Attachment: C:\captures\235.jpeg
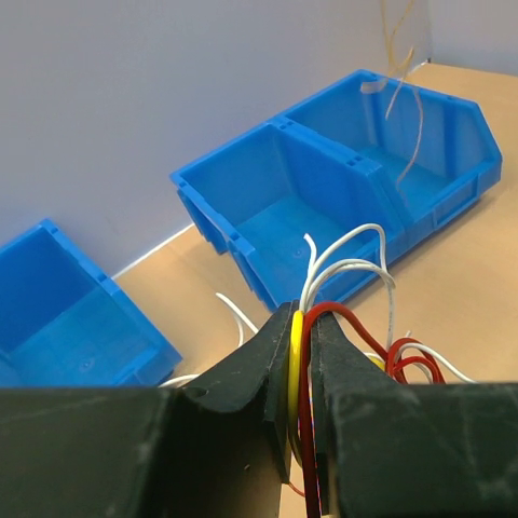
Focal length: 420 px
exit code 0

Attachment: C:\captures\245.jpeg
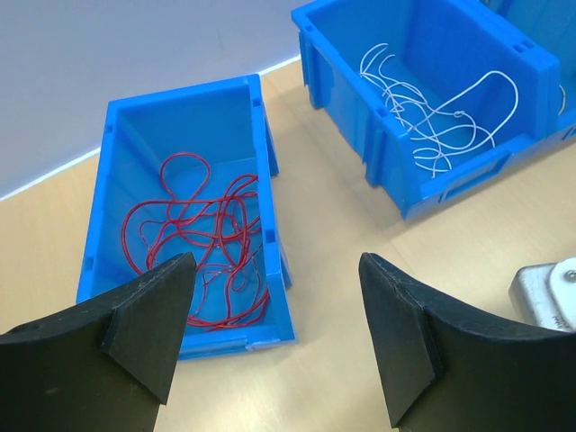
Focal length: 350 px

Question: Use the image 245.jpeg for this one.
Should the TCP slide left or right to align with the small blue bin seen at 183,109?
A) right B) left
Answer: B

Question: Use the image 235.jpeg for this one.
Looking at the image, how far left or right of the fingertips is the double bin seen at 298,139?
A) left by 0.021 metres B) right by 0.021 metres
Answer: A

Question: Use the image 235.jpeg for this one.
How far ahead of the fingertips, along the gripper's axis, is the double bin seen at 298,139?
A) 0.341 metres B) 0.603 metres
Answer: A

